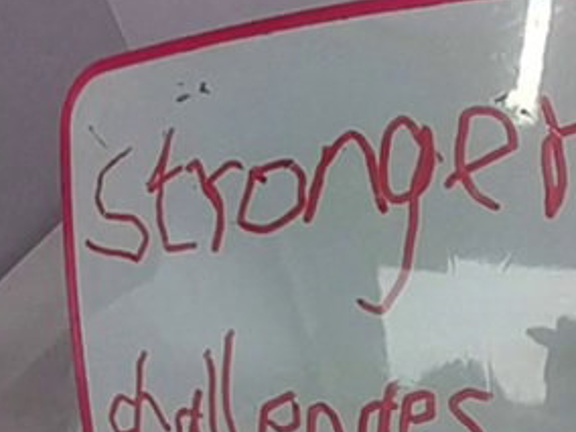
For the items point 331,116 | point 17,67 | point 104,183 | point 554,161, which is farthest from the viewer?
point 17,67

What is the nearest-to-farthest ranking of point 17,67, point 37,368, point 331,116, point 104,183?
1. point 331,116
2. point 104,183
3. point 37,368
4. point 17,67

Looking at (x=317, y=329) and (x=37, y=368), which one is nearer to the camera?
(x=317, y=329)

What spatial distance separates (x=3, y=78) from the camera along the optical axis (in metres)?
0.78

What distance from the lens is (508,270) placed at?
0.21m

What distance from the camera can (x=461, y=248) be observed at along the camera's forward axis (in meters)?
0.21

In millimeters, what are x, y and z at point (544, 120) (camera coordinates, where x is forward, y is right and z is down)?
(202, 77, -30)

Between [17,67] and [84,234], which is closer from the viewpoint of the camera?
[84,234]

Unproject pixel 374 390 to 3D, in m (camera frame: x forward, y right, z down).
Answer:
(0.229, 0.029, 0.059)

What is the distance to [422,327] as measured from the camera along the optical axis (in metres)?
0.22

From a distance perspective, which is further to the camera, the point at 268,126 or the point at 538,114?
the point at 268,126

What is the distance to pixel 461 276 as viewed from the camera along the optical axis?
0.705 ft

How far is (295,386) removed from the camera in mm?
243

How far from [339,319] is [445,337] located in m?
0.04

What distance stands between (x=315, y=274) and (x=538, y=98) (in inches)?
3.71

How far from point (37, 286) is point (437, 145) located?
618 mm

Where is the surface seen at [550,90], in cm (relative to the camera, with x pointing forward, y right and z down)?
(20.1, 7.9, -4.0)

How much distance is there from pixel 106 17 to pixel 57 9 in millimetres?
77

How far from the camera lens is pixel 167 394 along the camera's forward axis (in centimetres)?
26.8

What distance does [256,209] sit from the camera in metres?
0.25

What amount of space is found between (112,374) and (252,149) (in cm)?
11.2

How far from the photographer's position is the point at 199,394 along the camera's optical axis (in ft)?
0.86

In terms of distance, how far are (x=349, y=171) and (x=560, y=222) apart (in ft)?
0.23
